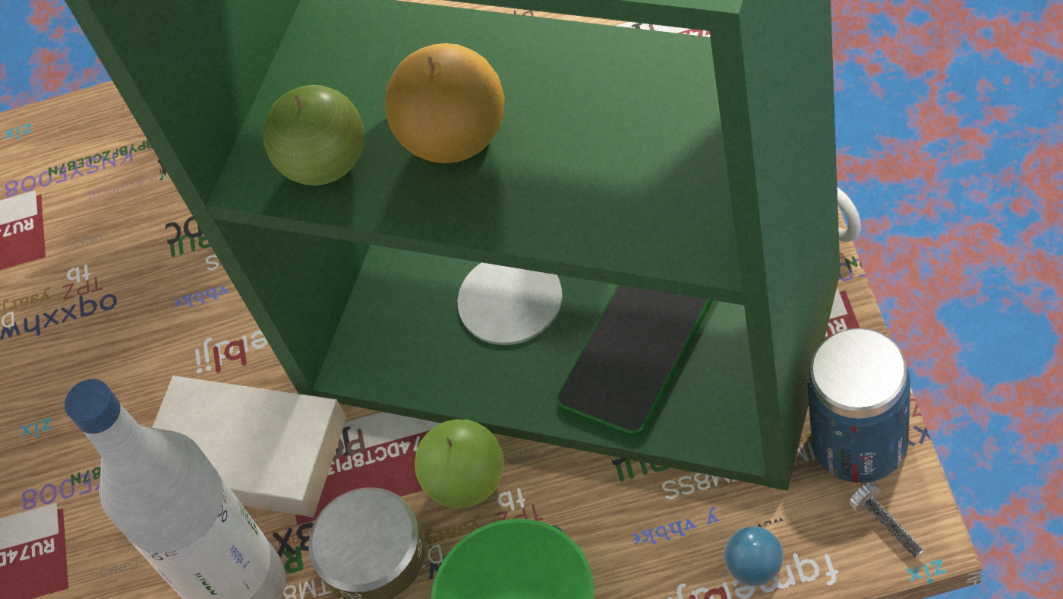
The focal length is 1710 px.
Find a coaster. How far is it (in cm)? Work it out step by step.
Pixel: (508, 303)
Edge pixels: (457, 298), (556, 314)
Size in the image = √((556 − 457)² + (314 − 298)²) = 100 px
Actual size ≈ 8.4 cm
Depth = focal length × actual size / size in the image = 1710 × 8.4 / 100 = 143.6 cm
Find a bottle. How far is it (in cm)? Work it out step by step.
Pixel: (175, 504)
Edge pixels: (123, 532), (212, 466)
Size in the image = √((212 − 123)² + (532 − 466)²) = 111 px
Actual size ≈ 7.3 cm
Depth = focal length × actual size / size in the image = 1710 × 7.3 / 111 = 112.5 cm
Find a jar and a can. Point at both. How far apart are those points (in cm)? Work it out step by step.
Jar: pixel (859, 405), depth ≈ 118.0 cm
Can: pixel (367, 545), depth ≈ 127.9 cm
Offset in the image plane ≈ 36.6 cm
Depth offset = 127.9 − 118.0 = 9.9 cm
Distance = √(offset in the image plane² + depth offset²) = √(36.6² + 9.9²) = 37.9 cm
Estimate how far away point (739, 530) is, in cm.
123.4
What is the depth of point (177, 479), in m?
1.137
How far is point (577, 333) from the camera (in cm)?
136.8
